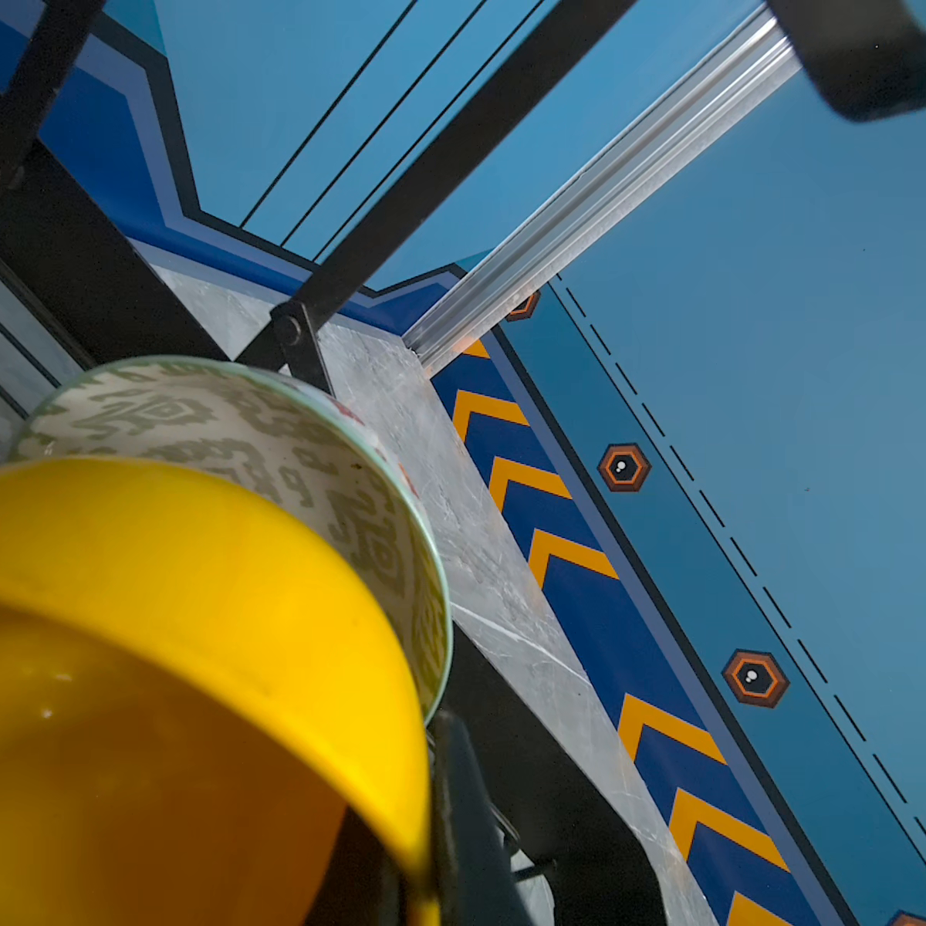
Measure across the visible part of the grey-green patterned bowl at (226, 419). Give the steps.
Real size: about 9.5 cm
Opposite edges: (83, 373), (448, 602)
Size in the image = sqrt((448 - 83)^2 + (602 - 373)^2) = 431 px
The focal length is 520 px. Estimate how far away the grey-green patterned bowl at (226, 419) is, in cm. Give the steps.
Distance from the camera = focal length * real size / size in the image = 520 * 9.5 / 431 = 11.5 cm
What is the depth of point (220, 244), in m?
0.354
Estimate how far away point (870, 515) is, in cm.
41.0
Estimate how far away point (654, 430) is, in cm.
48.7
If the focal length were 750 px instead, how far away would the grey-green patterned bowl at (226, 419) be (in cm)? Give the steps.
Distance from the camera = focal length * real size / size in the image = 750 * 9.5 / 431 = 16.5 cm
